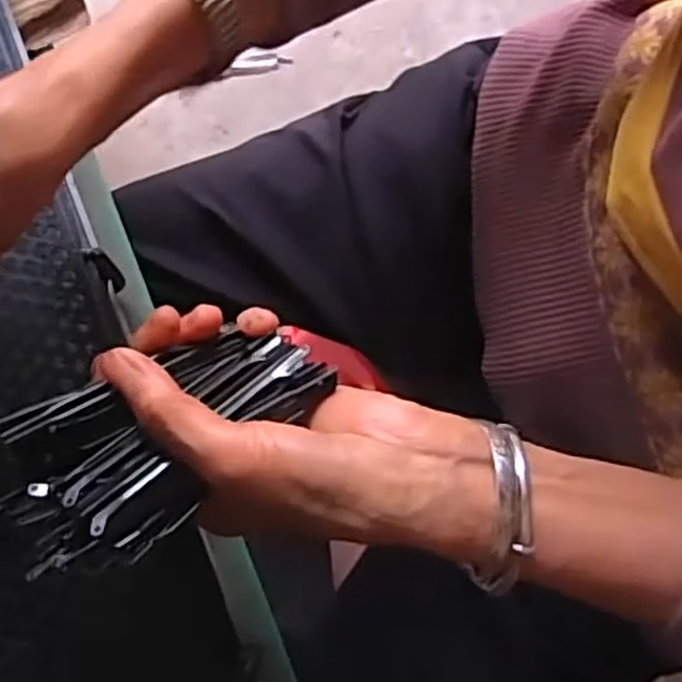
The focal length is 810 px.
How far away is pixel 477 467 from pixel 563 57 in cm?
23.9

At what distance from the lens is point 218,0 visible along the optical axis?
0.32 meters

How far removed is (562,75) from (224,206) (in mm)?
222

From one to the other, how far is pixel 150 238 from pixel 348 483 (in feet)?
1.06

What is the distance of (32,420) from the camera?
28.6 centimetres

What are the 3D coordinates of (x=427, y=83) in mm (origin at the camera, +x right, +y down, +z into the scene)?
(52, -169, 548)

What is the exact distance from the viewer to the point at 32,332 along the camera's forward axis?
379mm

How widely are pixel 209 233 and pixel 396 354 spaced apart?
6.00 inches

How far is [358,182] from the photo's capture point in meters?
0.53

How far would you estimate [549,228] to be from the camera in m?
0.43

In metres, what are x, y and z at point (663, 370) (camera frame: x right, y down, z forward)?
(0.136, 0.013, 0.386)

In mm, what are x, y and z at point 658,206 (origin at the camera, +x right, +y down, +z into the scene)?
(113, -50, 328)

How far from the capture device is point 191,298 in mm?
566

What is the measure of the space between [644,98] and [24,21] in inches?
13.85

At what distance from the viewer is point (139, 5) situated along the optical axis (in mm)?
307

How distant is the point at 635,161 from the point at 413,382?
0.689 ft

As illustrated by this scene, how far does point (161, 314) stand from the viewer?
31.0cm

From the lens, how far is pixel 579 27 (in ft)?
1.43
